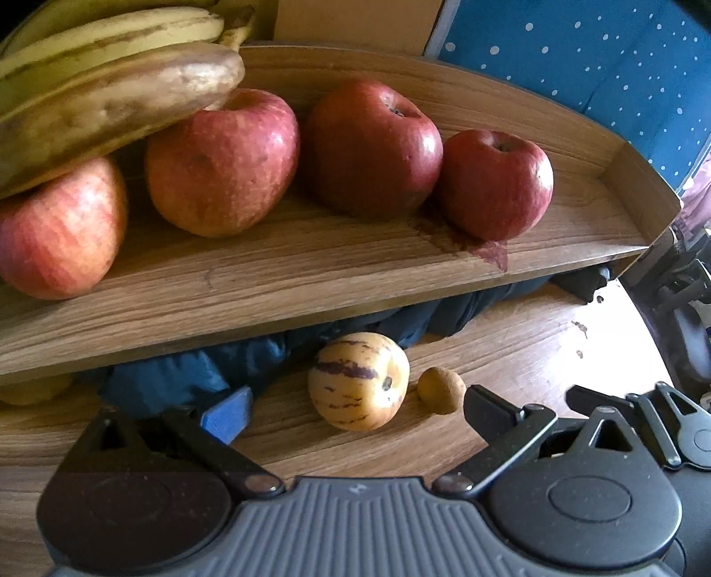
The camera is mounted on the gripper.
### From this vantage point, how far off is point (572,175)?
26.4 cm

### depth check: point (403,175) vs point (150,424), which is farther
point (403,175)

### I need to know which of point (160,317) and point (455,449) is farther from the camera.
point (455,449)

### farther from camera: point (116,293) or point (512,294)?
point (512,294)

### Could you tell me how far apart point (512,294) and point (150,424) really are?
24.0 cm

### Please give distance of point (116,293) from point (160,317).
2.5 cm

